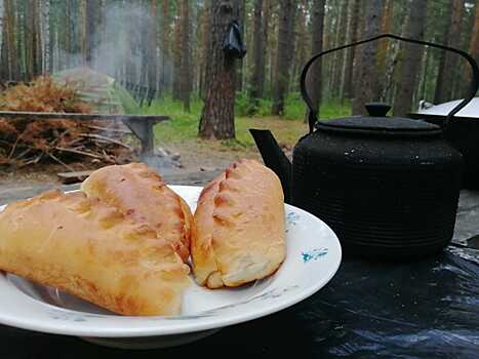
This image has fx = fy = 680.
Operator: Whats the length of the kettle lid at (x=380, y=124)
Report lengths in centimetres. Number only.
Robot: 12.4
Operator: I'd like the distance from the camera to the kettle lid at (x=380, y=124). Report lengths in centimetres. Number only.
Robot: 68.9
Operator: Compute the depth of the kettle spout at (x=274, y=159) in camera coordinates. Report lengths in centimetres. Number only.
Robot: 75.8
